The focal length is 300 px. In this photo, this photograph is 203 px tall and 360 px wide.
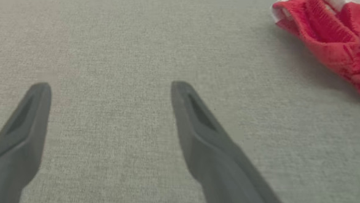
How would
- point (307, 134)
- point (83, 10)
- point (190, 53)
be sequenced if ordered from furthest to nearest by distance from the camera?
point (83, 10) > point (190, 53) > point (307, 134)

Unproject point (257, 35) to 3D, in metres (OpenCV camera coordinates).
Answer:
(0.074, -0.065, 0.313)

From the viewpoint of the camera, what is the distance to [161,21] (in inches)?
12.69

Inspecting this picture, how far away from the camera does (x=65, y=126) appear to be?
0.663ft

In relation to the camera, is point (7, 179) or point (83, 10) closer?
point (7, 179)

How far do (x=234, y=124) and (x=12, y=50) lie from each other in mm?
200

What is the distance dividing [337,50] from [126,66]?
0.512 feet

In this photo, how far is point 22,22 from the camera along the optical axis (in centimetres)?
30.1

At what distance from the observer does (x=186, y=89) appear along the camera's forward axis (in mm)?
100

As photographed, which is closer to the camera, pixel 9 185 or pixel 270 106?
pixel 9 185

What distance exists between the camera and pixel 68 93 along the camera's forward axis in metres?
0.225

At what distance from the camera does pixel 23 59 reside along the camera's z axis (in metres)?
0.248

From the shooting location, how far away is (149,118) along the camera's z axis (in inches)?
8.52

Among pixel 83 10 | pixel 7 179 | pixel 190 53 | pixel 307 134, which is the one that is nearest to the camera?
pixel 7 179

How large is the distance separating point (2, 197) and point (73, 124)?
0.143 meters

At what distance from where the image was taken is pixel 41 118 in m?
0.085

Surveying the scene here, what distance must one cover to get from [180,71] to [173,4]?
0.449ft

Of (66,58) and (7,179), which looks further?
(66,58)

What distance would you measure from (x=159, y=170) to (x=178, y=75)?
0.089m

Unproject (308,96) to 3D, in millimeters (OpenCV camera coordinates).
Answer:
(94, -5, 252)

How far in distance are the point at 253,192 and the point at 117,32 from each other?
0.252m

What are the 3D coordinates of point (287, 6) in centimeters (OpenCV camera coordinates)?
(9.4, -8.4, 28.2)

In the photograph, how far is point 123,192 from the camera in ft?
0.583
